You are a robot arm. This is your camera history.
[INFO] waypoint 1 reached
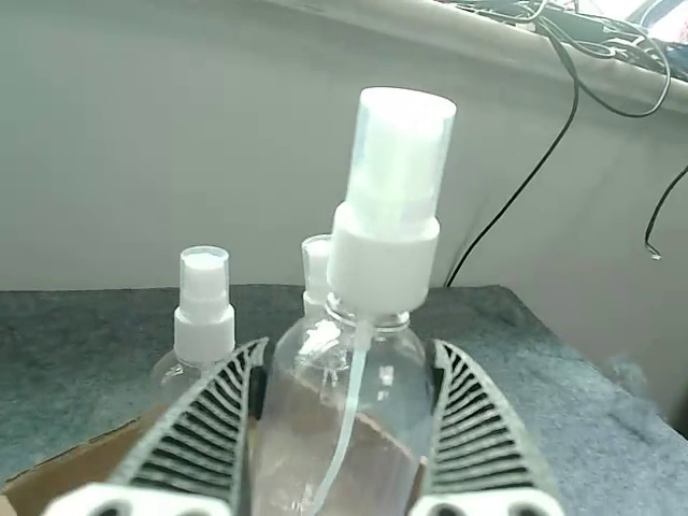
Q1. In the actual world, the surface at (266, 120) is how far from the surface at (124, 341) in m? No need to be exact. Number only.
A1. 0.20

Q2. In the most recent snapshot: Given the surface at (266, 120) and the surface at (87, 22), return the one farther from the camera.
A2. surface at (266, 120)

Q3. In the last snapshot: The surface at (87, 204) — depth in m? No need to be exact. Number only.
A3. 0.37

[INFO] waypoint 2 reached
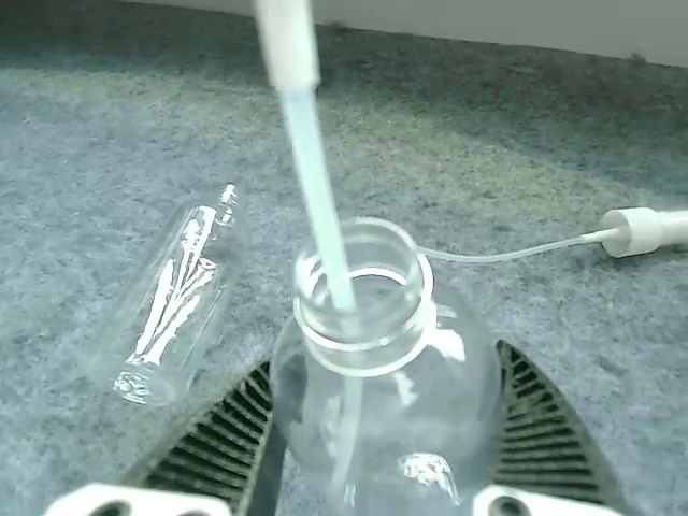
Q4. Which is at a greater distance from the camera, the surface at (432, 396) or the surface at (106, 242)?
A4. surface at (106, 242)

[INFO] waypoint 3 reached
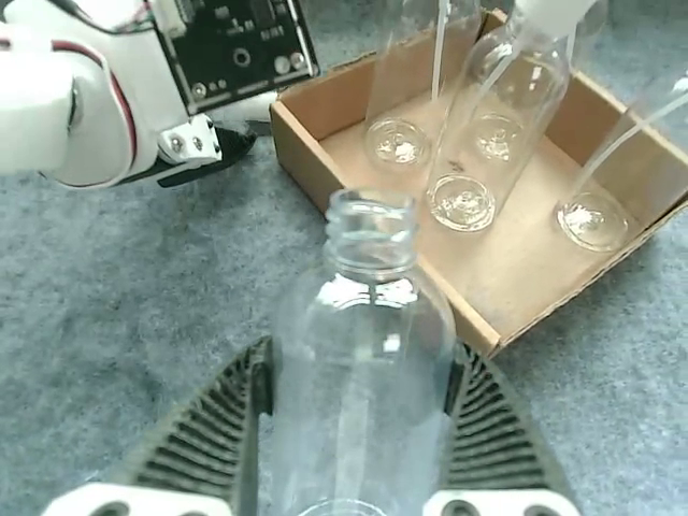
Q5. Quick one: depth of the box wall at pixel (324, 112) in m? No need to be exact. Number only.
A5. 0.26

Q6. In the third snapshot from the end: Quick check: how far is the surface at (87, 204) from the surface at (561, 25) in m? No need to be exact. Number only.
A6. 0.42

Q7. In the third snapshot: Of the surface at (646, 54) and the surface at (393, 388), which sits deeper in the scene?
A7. surface at (646, 54)

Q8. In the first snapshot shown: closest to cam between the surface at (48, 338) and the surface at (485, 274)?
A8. surface at (48, 338)

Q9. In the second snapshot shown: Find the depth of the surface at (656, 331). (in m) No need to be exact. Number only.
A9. 0.21

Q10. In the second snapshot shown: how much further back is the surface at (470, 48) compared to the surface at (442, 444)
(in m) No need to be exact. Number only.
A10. 0.30

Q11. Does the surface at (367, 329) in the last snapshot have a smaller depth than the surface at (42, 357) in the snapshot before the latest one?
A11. yes

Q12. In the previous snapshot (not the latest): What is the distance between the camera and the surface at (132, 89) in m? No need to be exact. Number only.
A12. 0.39

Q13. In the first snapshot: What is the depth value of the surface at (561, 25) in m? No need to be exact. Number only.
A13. 0.42

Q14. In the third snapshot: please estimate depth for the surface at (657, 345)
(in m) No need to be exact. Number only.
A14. 0.23

